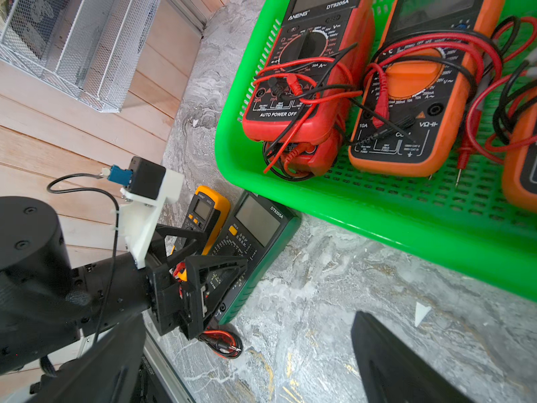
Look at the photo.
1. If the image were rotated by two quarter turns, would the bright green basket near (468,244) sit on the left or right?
Left
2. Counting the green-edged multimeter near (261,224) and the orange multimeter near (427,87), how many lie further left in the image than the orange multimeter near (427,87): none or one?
One
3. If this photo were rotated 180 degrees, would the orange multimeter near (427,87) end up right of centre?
No
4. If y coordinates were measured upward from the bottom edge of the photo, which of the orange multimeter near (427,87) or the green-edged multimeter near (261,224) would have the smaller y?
The green-edged multimeter
